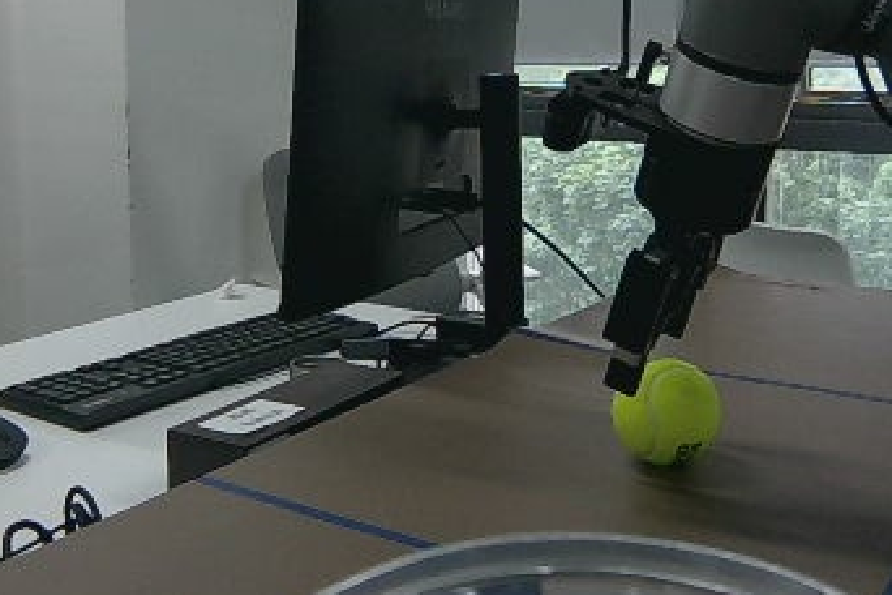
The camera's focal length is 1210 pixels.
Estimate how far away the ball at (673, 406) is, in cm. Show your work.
True size ~ 6.8 cm
Endpoints: (630, 450), (706, 375)
Size in the image = sqrt((706 - 630)**2 + (450 - 375)**2) = 107 px
Depth = focal length * true size / size in the image = 1210 * 6.8 / 107 = 76.9 cm
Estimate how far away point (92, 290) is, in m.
2.336
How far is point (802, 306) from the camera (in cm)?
119.2
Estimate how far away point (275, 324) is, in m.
1.467
